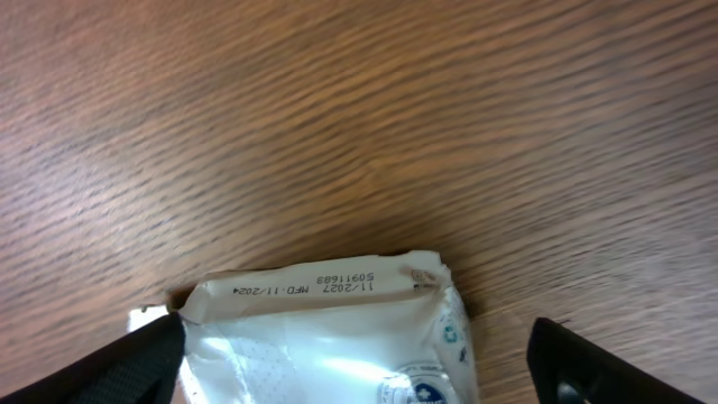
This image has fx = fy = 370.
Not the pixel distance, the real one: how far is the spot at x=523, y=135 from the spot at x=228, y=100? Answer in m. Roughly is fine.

approx. 0.09 metres

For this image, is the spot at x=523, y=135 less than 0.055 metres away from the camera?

no

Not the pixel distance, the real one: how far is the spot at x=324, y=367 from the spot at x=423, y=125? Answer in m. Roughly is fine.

approx. 0.07 metres

